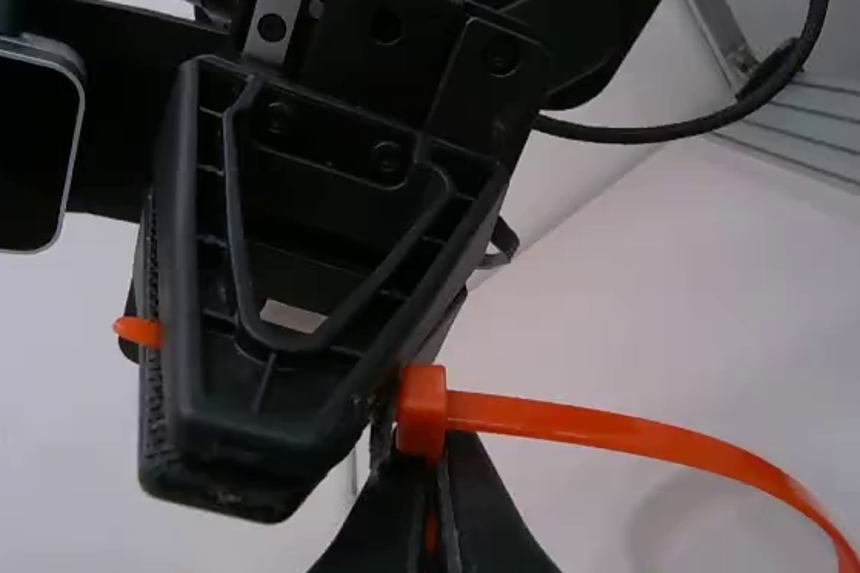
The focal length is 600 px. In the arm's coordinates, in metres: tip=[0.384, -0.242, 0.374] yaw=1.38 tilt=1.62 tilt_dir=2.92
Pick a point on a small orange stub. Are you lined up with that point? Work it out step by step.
Small orange stub: at (422, 405)
Spot straight below the gripper: (433, 444)
Offset right in the picture ≈ 0.009 m
Offset up in the picture ≈ -0.011 m, after correcting for the viewing angle (in raw pixels, the point is above the landing spot)
Picture right, in the arm's axes = (cos(yaw), sin(yaw)) = (cos(1.38), sin(1.38)) = (0.190, 0.982)
Picture up, in the arm's axes = (-sin(yaw), cos(yaw)) = (-0.982, 0.190)
Move = offset right · picture right + offset up · picture up = 0.009 · (0.190, 0.982) + (-0.011) · (-0.982, 0.190) = (0.013, 0.007) m
Target = tip + move = (0.384, -0.242) + (0.013, 0.007) = (0.397, -0.235) m
Distance to move = √(0.013² + 0.007²) = 0.015 m
Lined up (within 0.02 m)? 0.015 < 0.02, so yes
